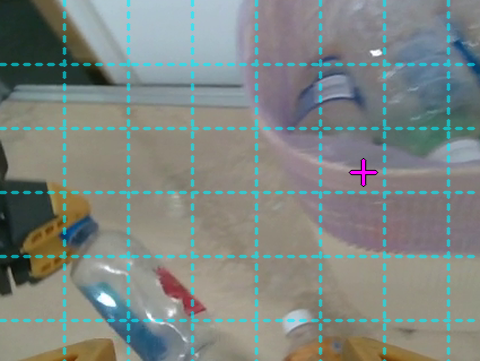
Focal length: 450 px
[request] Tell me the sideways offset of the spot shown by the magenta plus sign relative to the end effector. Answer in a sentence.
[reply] The TCP must translate sideways to align with the spot shown by the magenta plus sign, by 2.3 inches to the right.
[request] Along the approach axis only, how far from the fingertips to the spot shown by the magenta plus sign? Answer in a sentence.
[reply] Along where the gripper points, the separation between its tips and the spot shown by the magenta plus sign is 4.3 inches.
